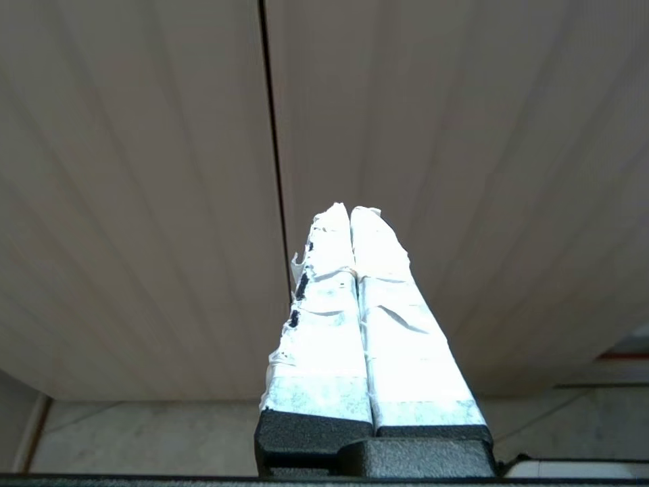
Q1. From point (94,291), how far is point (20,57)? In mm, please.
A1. Approx. 256 millimetres

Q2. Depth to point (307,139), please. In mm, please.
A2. Approx. 271 millimetres

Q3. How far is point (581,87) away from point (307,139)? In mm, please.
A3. Approx. 156 millimetres

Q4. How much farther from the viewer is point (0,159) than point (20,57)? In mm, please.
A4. Approx. 58 millimetres

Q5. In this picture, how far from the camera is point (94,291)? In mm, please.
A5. Approx. 425 millimetres

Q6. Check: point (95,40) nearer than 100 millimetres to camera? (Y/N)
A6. N

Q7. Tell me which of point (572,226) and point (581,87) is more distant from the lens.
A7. Point (572,226)

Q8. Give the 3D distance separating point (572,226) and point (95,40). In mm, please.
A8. Approx. 354 millimetres

